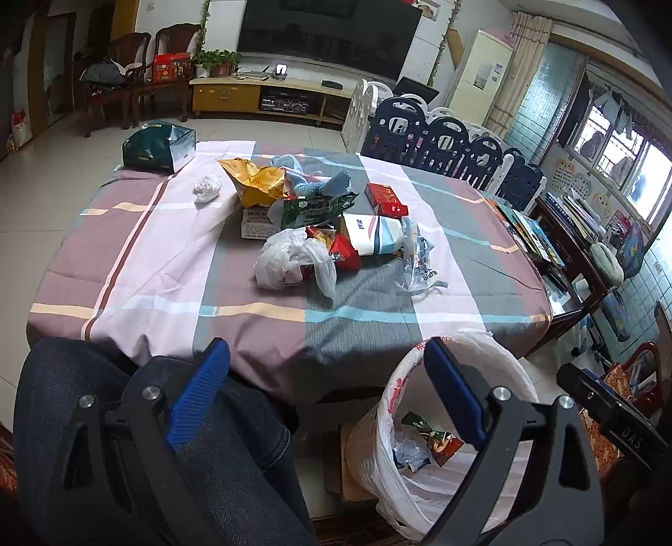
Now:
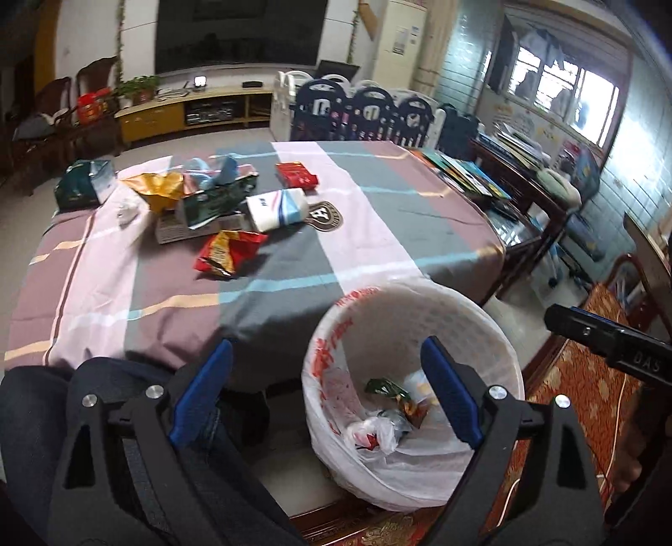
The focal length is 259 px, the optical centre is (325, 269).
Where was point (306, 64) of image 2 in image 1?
[387, 78]
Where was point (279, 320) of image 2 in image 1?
[362, 351]
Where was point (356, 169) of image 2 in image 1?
[439, 207]
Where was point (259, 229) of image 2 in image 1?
[355, 253]
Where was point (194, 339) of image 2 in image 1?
[274, 353]
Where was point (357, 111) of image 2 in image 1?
[432, 139]
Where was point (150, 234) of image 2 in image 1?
[233, 224]
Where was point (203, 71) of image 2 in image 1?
[285, 60]
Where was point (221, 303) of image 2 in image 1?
[307, 321]
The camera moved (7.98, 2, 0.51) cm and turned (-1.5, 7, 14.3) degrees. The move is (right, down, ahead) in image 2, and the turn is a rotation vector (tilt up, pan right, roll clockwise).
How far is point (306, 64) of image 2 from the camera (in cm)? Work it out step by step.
In image 1: (387, 78)
Lens distortion: too large to triangulate
Depth ≈ 208.4 cm
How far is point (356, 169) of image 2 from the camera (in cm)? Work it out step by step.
In image 1: (439, 207)
Lens distortion: too large to triangulate
Depth ≈ 58.3 cm
